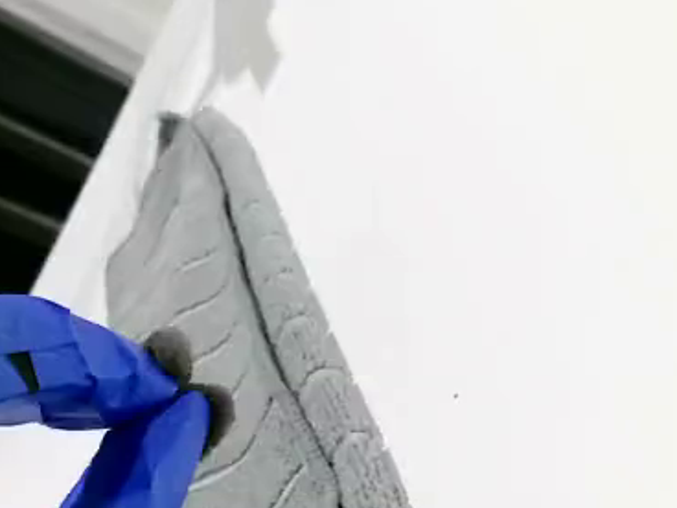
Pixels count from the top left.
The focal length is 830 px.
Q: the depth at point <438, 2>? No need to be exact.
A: 25 cm
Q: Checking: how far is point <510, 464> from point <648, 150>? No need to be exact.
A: 6 cm
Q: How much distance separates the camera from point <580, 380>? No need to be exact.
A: 14 cm
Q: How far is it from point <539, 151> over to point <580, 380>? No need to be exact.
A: 5 cm
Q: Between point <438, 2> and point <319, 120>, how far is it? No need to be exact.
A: 6 cm
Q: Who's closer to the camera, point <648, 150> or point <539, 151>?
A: point <648, 150>
